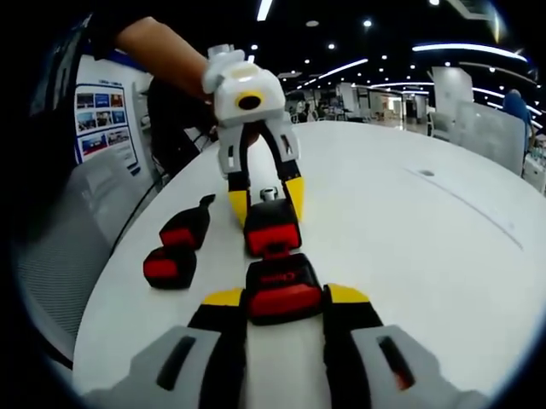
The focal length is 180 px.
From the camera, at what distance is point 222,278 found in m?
0.150

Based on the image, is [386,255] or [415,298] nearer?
[415,298]

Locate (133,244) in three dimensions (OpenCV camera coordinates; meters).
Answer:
(-0.232, 0.058, 0.213)

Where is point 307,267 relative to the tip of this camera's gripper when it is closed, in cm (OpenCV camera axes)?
(1.5, -2.1, -0.7)

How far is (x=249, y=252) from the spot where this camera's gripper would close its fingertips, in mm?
64

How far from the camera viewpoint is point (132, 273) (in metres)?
0.159

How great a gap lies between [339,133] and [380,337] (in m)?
0.842

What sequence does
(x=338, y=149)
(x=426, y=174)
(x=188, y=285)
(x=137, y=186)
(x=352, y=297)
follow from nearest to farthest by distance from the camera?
(x=352, y=297), (x=188, y=285), (x=426, y=174), (x=137, y=186), (x=338, y=149)

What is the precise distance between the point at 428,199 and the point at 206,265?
307 mm

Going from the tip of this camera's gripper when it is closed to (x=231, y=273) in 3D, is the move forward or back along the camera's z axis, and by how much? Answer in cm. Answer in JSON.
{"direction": "forward", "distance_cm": 2.8}

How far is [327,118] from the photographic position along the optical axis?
16.262 feet

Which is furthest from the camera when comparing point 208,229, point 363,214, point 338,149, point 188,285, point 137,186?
point 338,149

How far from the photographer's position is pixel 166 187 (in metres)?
0.439

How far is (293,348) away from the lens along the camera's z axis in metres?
0.089

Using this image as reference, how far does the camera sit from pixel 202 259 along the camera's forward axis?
175mm

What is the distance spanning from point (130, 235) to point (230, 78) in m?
0.297

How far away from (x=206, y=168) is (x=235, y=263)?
46.0 centimetres

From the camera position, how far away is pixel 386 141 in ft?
1.758

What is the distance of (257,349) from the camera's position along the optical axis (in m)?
0.091

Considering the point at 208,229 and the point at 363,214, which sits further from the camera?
the point at 208,229

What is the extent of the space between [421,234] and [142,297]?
0.993 ft

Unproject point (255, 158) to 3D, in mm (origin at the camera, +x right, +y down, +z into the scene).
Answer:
(-73, -156, 534)

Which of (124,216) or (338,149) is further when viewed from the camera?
(338,149)

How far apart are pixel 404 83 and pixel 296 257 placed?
6.711 metres

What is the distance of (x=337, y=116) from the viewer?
485.5 centimetres

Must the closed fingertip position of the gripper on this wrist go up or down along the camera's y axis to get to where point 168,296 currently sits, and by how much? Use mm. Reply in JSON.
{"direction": "down", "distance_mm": 21}

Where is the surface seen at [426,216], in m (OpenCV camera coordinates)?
(0.186, 0.009, 0.173)
